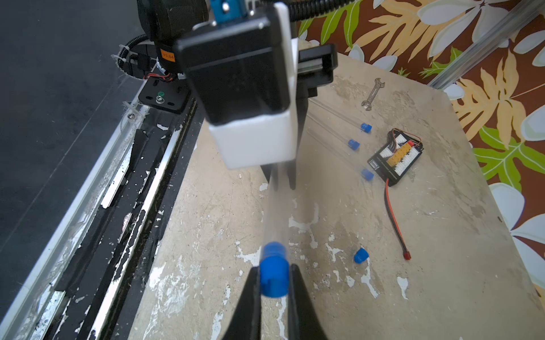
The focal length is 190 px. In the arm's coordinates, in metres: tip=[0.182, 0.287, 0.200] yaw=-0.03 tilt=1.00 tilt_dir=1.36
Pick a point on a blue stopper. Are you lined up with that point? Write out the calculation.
Blue stopper: at (274, 278)
Going straight down, the gripper lands at: (272, 278)
Offset right in the picture: about -0.002 m
Offset up in the picture: about -0.001 m
Picture right, in the arm's axes = (cos(yaw), sin(yaw)) = (cos(-0.03), sin(-0.03)) = (1.000, -0.030)
Picture up, in the arm's axes = (-sin(yaw), cos(yaw)) = (0.030, 1.000)
Move = offset right * picture right + offset up * picture up = -0.002 * (1.000, -0.030) + (-0.001) * (0.030, 1.000) = (-0.002, -0.001) m
Target = tip + move = (0.182, 0.287) + (-0.002, -0.001) = (0.180, 0.286) m
Distance to move = sqrt((-0.002)^2 + (-0.001)^2) = 0.002 m
Lined up (within 0.02 m)? 0.002 < 0.02, so yes
